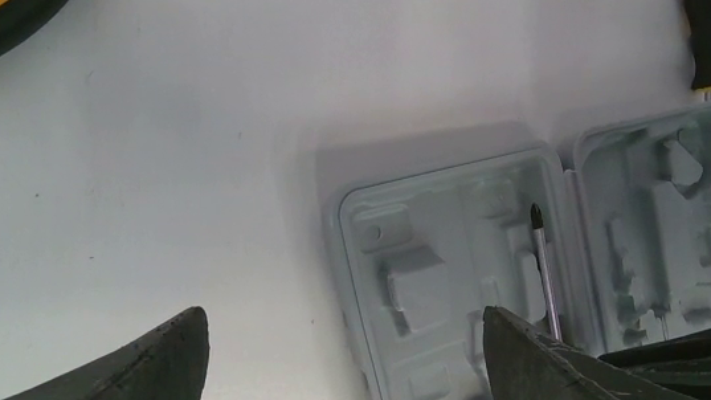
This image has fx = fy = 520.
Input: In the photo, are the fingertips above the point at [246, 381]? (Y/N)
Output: Y.
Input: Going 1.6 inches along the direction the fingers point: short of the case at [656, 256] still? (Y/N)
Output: Y
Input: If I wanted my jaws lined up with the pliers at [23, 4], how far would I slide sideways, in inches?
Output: From here, 4.2 inches left.
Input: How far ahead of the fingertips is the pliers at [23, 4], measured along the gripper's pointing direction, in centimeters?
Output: Around 9.2 centimeters to go.
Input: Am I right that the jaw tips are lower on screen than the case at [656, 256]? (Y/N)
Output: Y.
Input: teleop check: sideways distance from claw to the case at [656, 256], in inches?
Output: 6.7 inches right to line up with the case at [656, 256].
